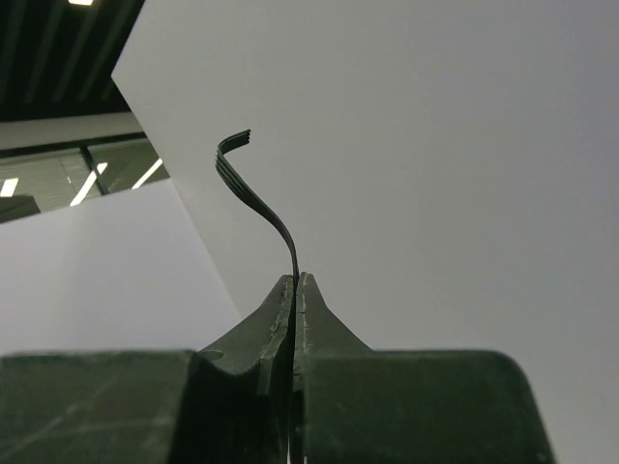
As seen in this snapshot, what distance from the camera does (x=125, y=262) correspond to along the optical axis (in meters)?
0.79

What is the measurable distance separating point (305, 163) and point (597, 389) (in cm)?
50.0

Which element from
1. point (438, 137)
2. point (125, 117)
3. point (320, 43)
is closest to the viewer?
point (438, 137)

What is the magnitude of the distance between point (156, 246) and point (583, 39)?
79.9 cm

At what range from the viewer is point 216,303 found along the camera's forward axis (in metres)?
0.88

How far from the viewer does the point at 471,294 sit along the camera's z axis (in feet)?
1.72

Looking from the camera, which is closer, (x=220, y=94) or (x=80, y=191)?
(x=220, y=94)

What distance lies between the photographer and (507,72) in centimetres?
39.4

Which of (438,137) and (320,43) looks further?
(320,43)

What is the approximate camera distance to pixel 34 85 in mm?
2929

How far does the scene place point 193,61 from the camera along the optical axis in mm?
704

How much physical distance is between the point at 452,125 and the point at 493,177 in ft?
0.26

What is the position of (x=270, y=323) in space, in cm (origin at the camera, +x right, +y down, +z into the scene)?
(-1.0, 2.2, 9.6)

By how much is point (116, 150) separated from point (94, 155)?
0.21m

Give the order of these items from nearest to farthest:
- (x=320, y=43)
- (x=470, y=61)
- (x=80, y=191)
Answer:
(x=470, y=61) < (x=320, y=43) < (x=80, y=191)

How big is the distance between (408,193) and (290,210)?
0.768 ft

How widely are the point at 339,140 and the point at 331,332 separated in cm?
50.2

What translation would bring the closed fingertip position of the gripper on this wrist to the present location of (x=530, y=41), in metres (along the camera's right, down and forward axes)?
(0.220, -0.209, 0.221)

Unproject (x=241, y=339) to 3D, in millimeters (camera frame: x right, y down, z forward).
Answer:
(-16, 24, 85)

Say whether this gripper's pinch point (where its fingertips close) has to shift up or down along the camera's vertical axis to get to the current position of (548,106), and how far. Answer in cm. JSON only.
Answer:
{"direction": "up", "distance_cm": 14.9}

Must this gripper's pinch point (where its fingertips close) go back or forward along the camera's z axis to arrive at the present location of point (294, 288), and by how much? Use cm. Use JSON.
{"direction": "back", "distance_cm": 2.1}

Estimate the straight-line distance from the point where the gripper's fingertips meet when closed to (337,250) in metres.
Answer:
0.51

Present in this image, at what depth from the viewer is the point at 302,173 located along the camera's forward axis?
635mm

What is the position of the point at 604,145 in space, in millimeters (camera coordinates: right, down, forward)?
(288, -87, 370)

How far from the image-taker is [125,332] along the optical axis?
0.75 metres

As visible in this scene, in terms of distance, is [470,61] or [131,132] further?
[131,132]

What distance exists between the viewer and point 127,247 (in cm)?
80.6
